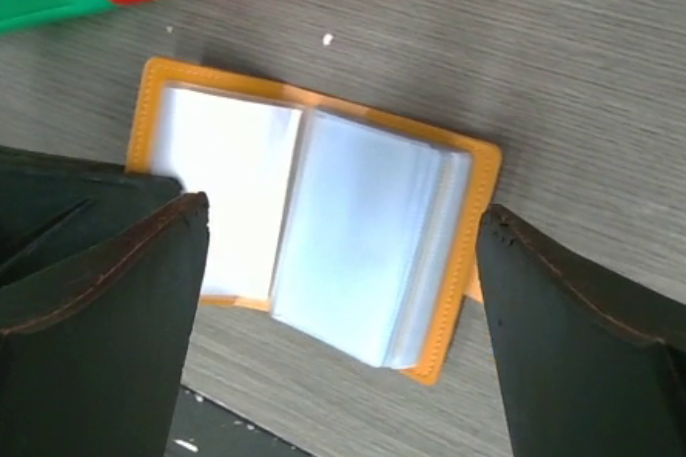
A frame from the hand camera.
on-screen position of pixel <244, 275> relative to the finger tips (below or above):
Below.
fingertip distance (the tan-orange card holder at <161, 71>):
12.9 centimeters.
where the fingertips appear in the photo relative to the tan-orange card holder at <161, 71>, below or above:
Below.
